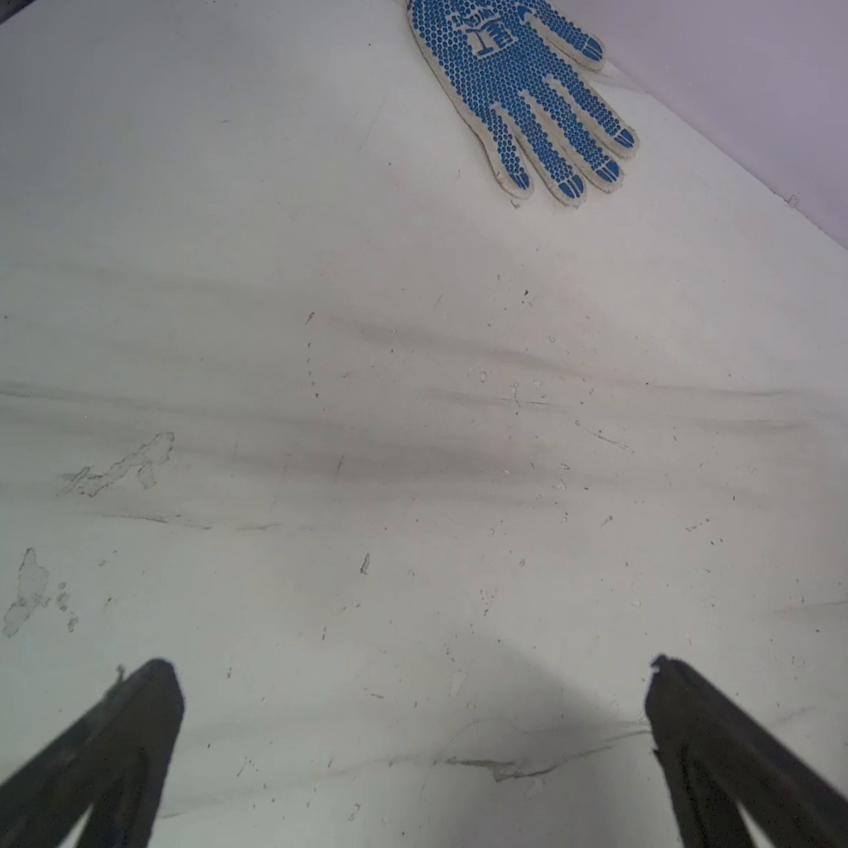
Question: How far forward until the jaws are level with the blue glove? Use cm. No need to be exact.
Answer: About 34 centimeters.

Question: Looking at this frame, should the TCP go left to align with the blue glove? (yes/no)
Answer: No.

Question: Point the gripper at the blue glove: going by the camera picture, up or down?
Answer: Up.

